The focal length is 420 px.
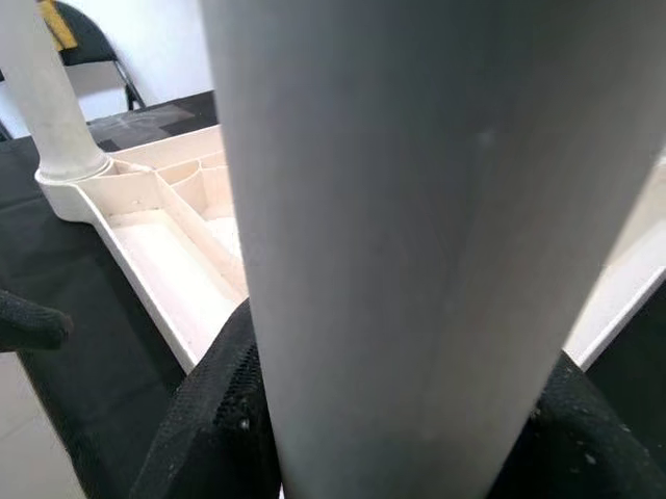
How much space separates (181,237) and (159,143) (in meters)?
0.10

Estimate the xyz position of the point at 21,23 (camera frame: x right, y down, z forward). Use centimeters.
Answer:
(-22.4, -15.9, 30.1)

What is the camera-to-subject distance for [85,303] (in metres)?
0.28

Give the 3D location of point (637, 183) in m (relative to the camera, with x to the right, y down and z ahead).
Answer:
(0.037, -0.008, 0.052)

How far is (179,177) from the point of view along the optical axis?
356 mm

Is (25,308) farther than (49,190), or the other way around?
(49,190)

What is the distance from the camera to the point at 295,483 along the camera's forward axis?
6.4cm

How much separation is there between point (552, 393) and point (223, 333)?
0.173ft

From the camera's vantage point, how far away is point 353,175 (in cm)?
4.5

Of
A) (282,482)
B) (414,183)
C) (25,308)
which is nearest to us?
(414,183)

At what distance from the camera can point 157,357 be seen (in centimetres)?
24.8

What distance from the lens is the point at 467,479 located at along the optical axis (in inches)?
2.37

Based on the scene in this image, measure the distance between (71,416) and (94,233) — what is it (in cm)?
15.5

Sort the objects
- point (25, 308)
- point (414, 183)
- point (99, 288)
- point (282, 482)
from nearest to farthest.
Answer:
point (414, 183) < point (282, 482) < point (25, 308) < point (99, 288)

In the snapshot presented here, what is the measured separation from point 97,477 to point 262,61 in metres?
0.23

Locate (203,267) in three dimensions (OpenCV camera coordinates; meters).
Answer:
(-0.094, 0.016, 0.303)

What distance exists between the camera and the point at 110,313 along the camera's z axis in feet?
0.89

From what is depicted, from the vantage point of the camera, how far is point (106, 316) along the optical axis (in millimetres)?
270

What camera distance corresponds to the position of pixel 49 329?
0.499 feet

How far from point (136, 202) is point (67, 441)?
7.66 inches

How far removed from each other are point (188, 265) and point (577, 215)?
0.947 feet

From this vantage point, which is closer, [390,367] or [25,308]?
[390,367]

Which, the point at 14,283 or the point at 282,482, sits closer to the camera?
the point at 282,482
